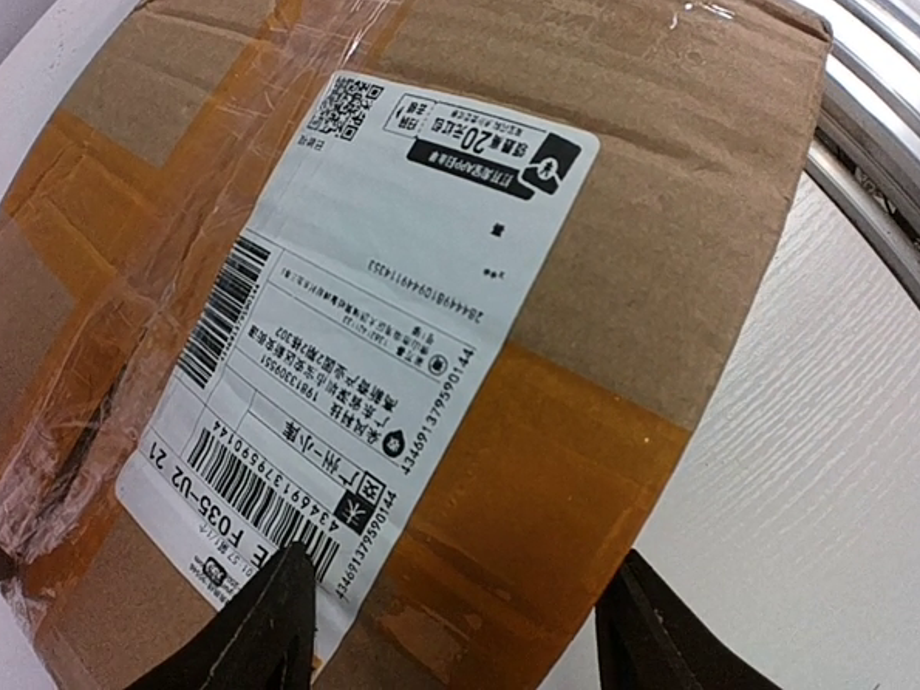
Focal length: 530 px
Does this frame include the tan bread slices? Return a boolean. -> false
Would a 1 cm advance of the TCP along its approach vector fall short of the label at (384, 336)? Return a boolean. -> true
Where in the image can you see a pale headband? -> I'd need a view that shows the pale headband, and this one doesn't.
